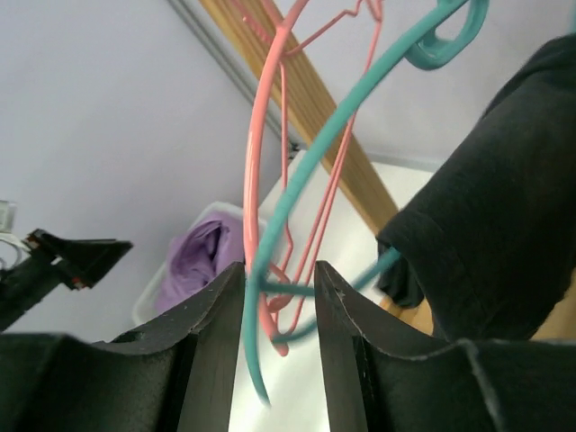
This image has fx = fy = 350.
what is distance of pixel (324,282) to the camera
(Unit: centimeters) around 11.8 centimetres
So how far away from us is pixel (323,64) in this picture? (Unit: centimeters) around 68.4 centimetres
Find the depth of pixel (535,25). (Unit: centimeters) around 40.5 centimetres
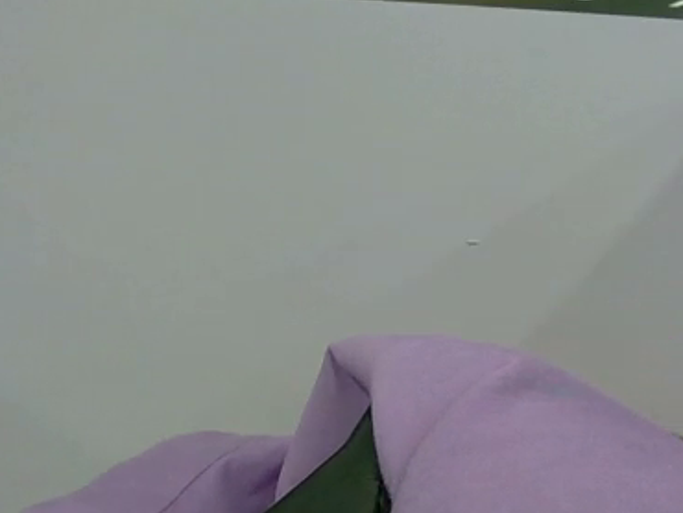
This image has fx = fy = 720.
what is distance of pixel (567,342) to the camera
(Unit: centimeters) around 75.7 centimetres
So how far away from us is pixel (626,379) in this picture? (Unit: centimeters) around 77.6 centimetres
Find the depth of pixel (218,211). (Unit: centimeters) around 67.4 centimetres
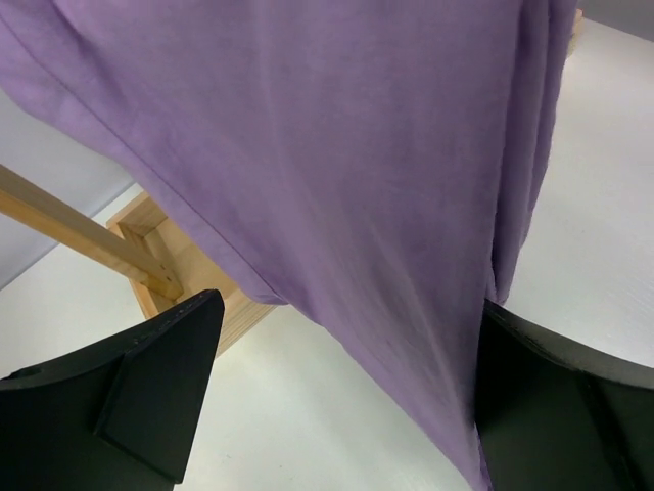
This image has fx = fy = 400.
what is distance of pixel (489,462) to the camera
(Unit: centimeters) around 11.1 centimetres
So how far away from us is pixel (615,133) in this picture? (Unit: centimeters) around 40.1 centimetres
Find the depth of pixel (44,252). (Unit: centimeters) around 62.0 centimetres
